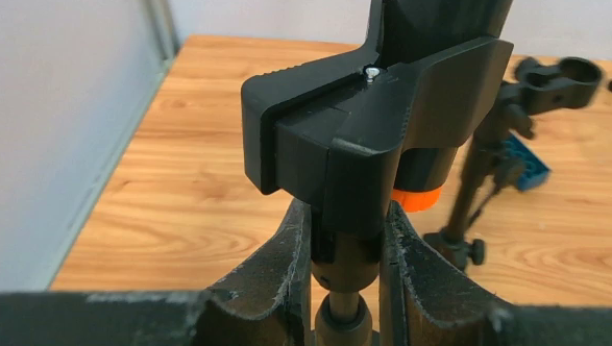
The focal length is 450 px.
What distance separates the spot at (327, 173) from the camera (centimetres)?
9.0
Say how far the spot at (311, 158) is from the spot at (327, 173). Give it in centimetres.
0.5
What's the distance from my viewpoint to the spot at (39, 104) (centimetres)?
42.0
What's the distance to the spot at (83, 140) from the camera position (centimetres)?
48.0
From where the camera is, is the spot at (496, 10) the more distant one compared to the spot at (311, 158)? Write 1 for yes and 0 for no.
1
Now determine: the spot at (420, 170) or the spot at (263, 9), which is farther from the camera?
spot at (263, 9)
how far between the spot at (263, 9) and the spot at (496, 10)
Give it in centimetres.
53.1
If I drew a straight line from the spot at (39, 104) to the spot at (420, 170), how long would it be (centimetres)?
39.3
